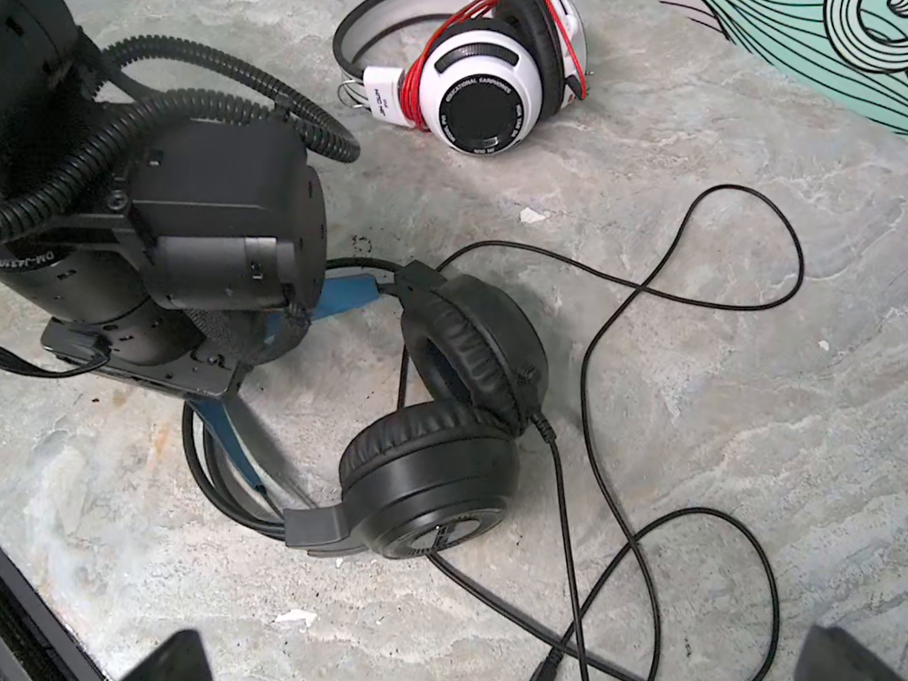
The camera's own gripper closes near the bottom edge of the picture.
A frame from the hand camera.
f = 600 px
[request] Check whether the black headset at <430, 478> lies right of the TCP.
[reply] No.
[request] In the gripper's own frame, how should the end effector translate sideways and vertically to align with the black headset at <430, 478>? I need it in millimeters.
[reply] 32 millimeters left; 104 millimeters down.
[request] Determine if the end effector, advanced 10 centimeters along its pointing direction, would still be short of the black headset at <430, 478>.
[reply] Yes.
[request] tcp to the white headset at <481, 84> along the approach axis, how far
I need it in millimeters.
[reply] ~415 millimeters.
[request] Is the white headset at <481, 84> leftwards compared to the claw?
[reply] Yes.
